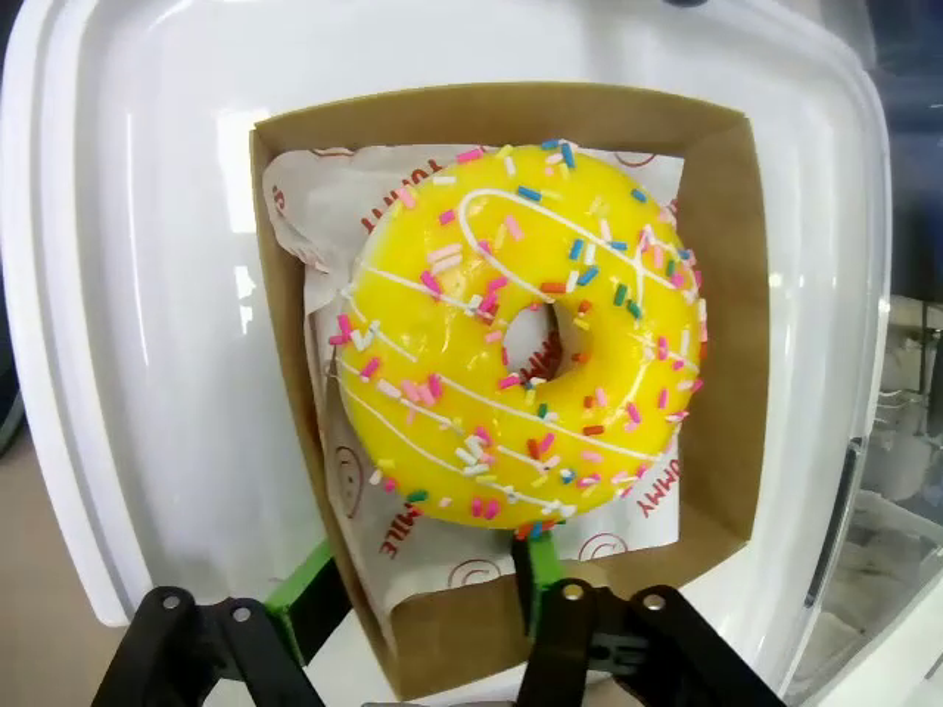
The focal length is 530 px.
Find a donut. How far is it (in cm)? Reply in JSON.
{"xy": [486, 445], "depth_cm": 11.0}
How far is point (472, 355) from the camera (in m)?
0.11
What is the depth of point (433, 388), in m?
0.10
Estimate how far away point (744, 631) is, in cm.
23.1
